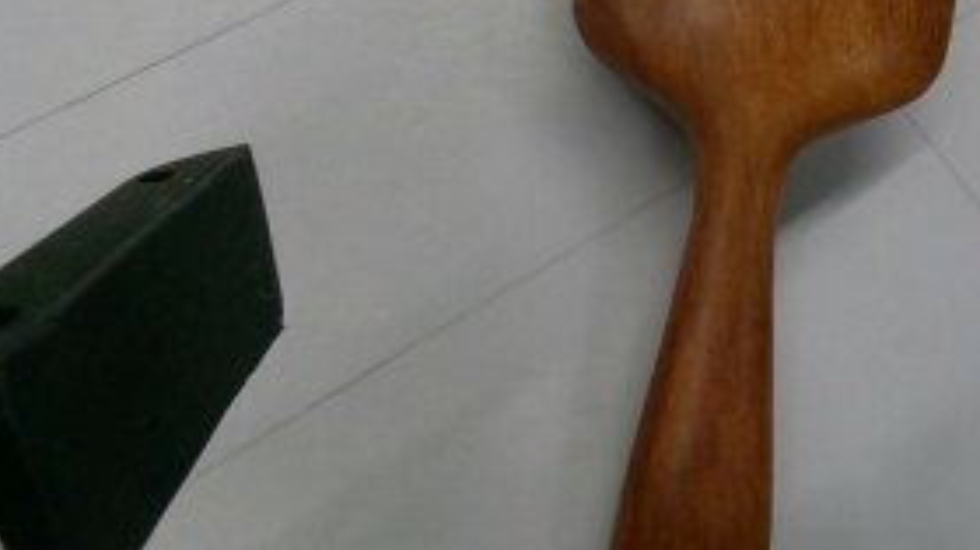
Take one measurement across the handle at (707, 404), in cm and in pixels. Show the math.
Physical size ≈ 2.4 cm
Edges: (648, 396), (773, 414)
Apparent size = √((773 − 648)² + (414 − 396)²) = 126 px
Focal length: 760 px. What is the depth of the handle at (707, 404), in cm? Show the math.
Distance = focal length × physical size / apparent size = 760 × 2.4 / 126 = 14.5 cm
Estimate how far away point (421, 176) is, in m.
0.180
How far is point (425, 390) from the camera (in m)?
0.166
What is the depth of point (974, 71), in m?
0.197
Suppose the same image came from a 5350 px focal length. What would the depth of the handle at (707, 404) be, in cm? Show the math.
Distance = focal length × physical size / apparent size = 5350 × 2.4 / 126 = 101.9 cm
